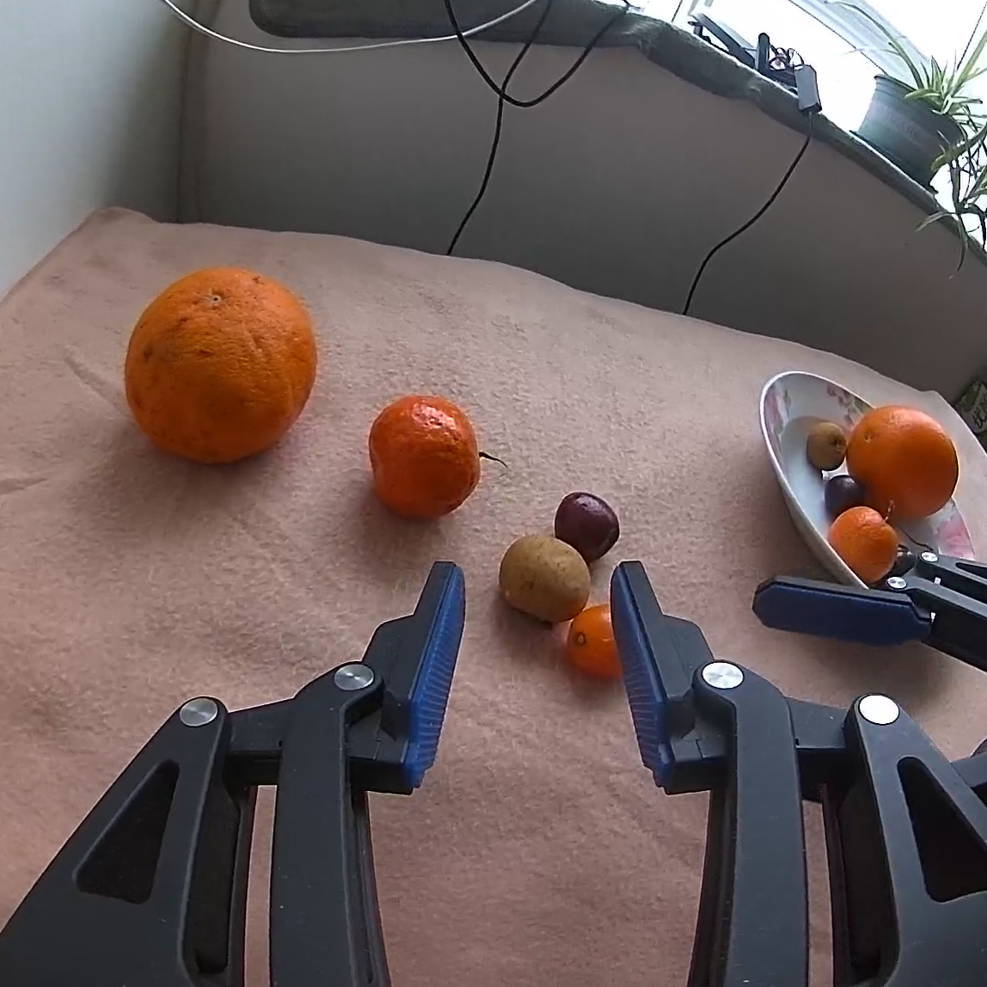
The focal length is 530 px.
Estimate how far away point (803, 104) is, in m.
0.371
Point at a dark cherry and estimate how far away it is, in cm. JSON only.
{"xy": [588, 525], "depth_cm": 18.1}
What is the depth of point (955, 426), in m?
0.452
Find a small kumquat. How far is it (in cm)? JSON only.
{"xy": [592, 641], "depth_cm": 15.2}
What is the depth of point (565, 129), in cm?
37.4
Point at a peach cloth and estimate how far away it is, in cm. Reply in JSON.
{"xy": [119, 644], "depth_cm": 10.7}
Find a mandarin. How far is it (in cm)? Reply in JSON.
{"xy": [425, 456], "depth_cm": 16.1}
